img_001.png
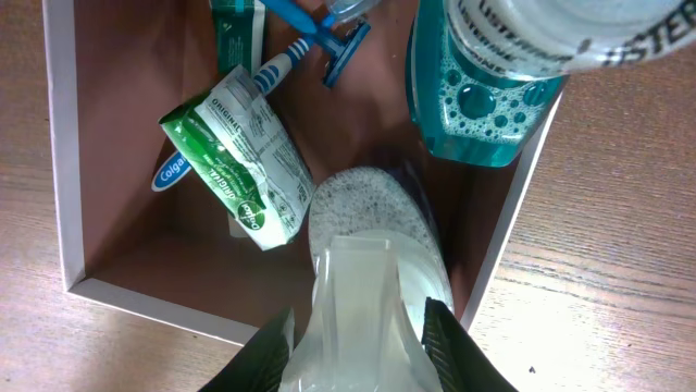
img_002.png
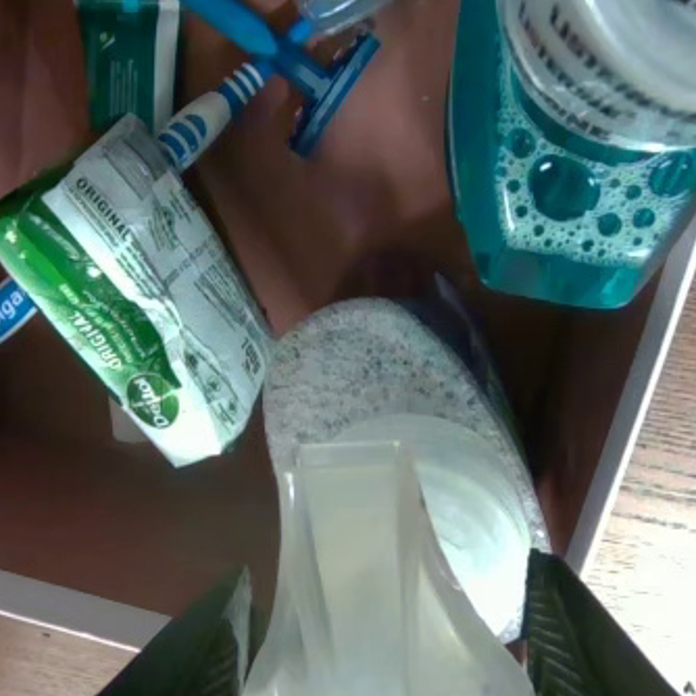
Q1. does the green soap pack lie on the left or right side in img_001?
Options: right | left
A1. left

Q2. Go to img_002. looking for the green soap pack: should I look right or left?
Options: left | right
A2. left

